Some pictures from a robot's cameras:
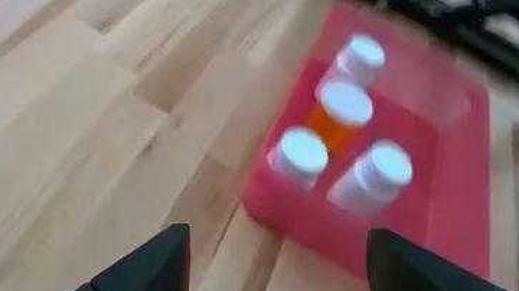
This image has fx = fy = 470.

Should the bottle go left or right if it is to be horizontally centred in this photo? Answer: Left
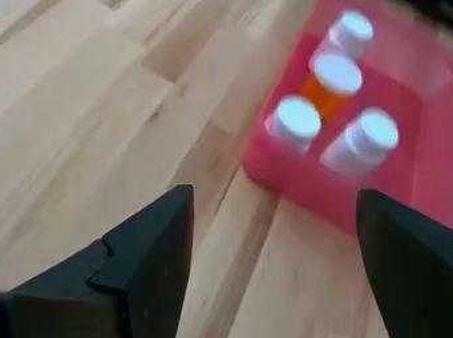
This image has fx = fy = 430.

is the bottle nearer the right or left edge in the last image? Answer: Right
